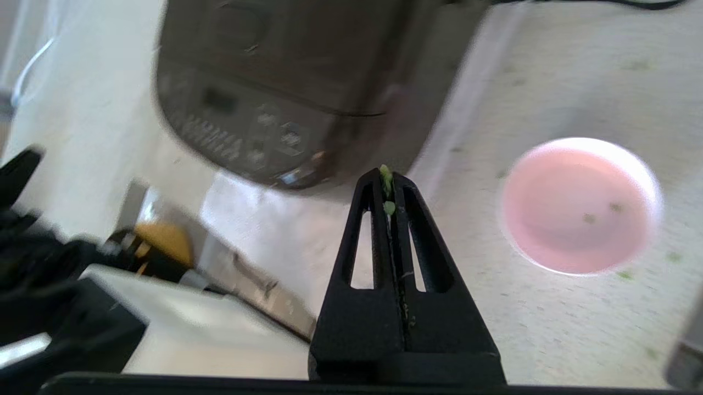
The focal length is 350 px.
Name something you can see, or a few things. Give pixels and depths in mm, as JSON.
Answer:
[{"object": "bowl", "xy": [579, 206], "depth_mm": 337}]

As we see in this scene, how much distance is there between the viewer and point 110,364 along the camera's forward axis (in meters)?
0.241

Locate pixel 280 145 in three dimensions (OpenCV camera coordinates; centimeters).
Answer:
(-5.4, -4.0, 26.1)

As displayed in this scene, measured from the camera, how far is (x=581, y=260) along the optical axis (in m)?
0.329

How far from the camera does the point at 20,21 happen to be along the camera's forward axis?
0.880m

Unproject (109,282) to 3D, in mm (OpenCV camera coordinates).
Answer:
(-209, 71, 302)

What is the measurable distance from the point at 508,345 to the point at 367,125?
26.9 cm

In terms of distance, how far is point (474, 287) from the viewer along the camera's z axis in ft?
1.241

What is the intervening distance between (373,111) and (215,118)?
137 millimetres

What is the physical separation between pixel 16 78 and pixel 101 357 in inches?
41.77

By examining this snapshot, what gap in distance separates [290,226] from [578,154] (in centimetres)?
34.5

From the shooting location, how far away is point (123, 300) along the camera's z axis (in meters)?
0.275

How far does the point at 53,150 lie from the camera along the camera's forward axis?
0.820 m

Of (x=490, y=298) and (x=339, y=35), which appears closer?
(x=339, y=35)

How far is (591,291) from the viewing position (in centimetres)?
33.2

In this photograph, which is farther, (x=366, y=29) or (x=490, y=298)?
(x=490, y=298)

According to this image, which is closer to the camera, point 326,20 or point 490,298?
point 326,20

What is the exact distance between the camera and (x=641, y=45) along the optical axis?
0.332 metres
